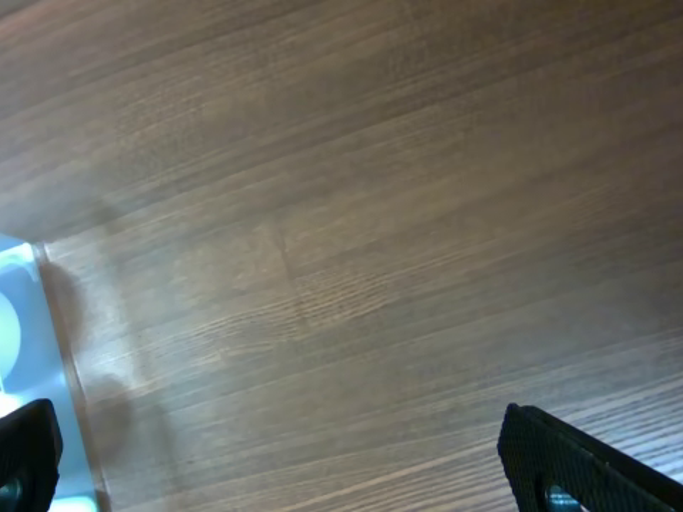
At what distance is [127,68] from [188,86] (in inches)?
2.50

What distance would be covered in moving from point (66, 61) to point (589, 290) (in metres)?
0.493

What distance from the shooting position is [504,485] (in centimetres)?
35.4

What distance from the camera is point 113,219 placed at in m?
0.389

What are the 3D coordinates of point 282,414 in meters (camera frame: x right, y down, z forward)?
(-0.048, 0.127, 0.366)

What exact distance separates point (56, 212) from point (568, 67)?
0.452 meters

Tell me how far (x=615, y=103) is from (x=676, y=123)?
0.148ft

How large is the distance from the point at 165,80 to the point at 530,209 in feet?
1.078

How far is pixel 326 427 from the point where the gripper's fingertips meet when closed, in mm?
287

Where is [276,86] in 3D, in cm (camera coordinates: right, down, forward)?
(-5.7, -14.7, 39.5)

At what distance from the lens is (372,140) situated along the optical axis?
0.386 metres

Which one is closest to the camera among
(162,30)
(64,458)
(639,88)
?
(64,458)

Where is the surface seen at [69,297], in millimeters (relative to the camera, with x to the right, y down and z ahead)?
(-241, 37, 384)

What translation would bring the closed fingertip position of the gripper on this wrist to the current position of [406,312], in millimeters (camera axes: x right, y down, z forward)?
(60, 10, 276)

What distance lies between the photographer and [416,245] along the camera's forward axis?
37.5 centimetres

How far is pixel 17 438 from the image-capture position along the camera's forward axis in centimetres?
7.4

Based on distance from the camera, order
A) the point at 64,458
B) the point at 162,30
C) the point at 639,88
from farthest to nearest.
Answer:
1. the point at 162,30
2. the point at 639,88
3. the point at 64,458

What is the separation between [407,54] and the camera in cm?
39.2

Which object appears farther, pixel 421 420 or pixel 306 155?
pixel 306 155

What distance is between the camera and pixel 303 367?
14.53 inches

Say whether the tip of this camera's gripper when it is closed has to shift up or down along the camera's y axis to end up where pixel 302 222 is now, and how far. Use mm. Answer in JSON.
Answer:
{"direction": "up", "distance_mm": 62}

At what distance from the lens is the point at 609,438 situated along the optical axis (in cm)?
35.5

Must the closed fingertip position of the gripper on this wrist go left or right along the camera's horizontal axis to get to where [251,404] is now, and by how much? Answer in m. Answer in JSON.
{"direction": "left", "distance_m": 0.063}

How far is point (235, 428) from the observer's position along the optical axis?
36.6 cm

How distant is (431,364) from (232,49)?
0.317 m

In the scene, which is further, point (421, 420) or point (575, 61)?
point (575, 61)
